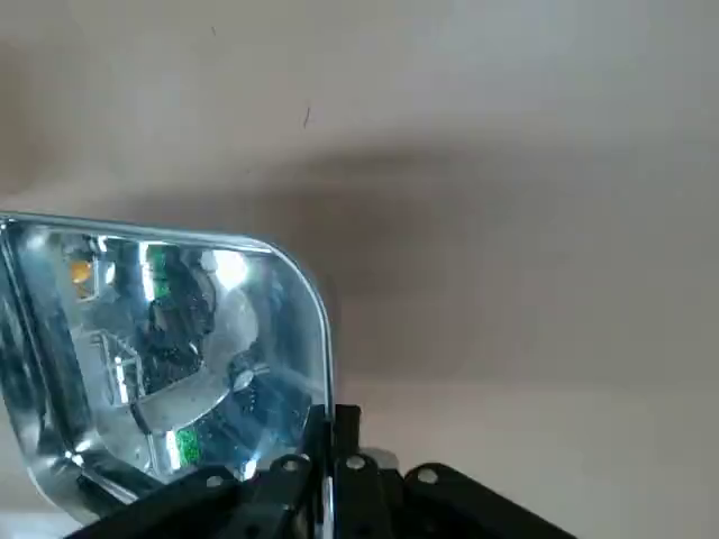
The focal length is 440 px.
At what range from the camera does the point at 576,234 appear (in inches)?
13.73

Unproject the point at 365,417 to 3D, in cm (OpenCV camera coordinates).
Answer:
(0.5, 15.5, 46.1)

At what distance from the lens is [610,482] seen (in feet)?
1.424

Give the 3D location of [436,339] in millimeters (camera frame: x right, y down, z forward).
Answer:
(71, 64, 409)

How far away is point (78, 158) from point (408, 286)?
13.14 inches

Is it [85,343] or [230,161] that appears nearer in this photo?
[85,343]

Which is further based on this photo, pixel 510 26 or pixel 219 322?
pixel 510 26

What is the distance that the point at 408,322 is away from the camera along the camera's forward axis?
0.407 meters

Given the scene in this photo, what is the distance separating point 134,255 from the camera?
20.3 centimetres

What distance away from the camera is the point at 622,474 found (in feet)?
1.404

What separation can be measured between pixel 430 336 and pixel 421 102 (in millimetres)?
206

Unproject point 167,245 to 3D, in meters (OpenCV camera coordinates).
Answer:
(-0.084, -0.011, 0.190)

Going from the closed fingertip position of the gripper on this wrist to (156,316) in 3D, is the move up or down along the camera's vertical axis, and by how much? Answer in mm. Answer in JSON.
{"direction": "up", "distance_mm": 33}

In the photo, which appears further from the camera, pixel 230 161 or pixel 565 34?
pixel 230 161

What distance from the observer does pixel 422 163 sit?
350 mm

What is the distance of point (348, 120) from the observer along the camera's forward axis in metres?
0.349

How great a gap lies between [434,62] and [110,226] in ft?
0.821

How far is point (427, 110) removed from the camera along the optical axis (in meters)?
0.335

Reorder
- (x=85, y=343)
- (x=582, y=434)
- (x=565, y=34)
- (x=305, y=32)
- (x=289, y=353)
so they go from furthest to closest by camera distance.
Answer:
1. (x=582, y=434)
2. (x=305, y=32)
3. (x=565, y=34)
4. (x=85, y=343)
5. (x=289, y=353)

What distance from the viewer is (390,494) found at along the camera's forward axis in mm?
103

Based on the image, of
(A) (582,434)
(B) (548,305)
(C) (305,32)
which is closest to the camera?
(C) (305,32)

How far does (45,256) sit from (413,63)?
27.6 centimetres

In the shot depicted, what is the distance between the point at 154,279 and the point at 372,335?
0.250 m

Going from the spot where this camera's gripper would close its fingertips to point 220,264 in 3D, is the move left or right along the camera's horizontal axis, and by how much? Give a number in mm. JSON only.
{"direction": "left", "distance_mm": 50}

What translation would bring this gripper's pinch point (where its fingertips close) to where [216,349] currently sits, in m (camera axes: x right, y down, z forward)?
(-0.058, -0.018, 0.045)

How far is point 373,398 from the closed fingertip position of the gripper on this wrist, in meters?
0.304

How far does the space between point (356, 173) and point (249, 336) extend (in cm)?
21.1
